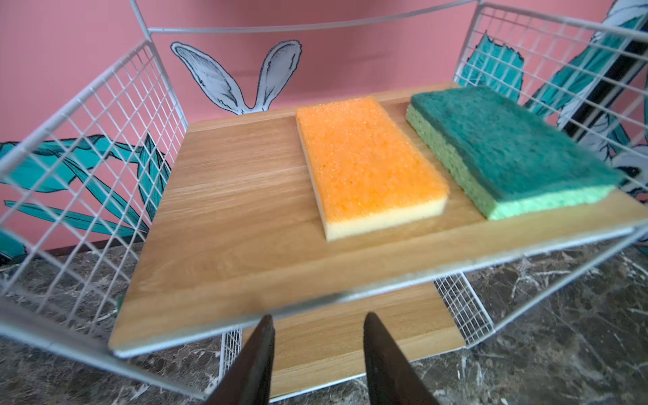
[request] Sideways direction to move the gripper away from the shelved orange sponge at (379, 186)?
[reply] left
[request] If the dark green scouring-faced sponge at (518, 166) stays put, which way does the shelved orange sponge at (379, 186) go to reach it, right or left?
[reply] right
[request] Gripper should avoid the dark green scouring-faced sponge at (518, 166). Up or down in the image?
[reply] down
